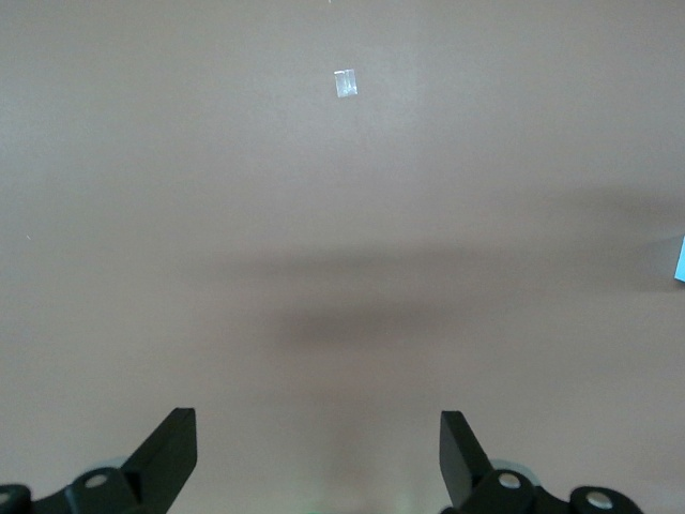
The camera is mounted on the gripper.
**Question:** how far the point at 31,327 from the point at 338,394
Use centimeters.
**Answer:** About 44.7 centimeters apart.

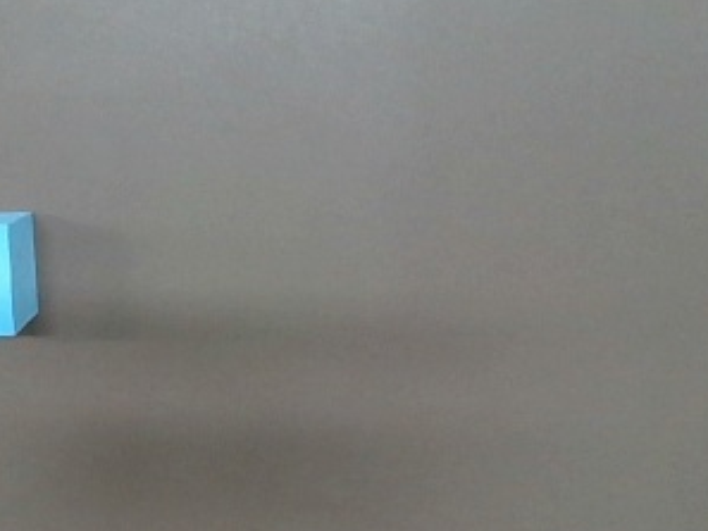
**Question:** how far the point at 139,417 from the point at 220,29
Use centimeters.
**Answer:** About 23.0 centimeters apart.

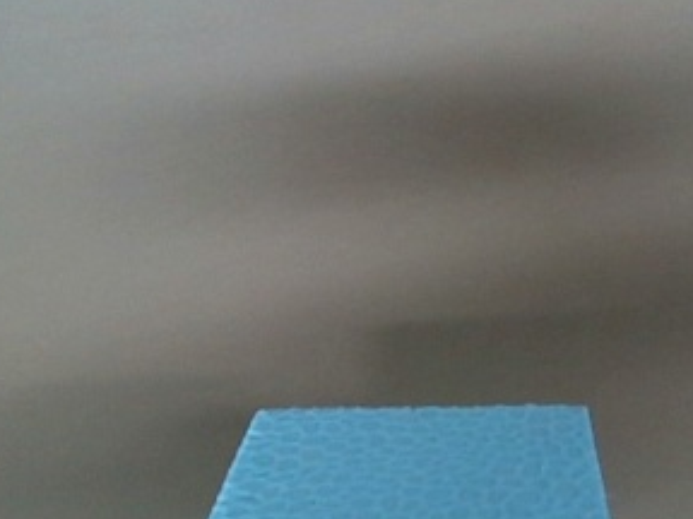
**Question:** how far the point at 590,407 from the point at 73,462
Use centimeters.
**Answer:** About 13.9 centimeters apart.

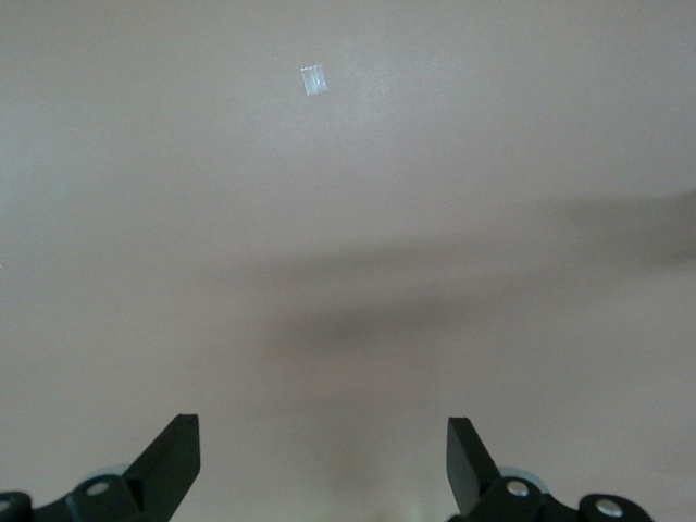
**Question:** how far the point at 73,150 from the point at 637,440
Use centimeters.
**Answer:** About 82.9 centimeters apart.

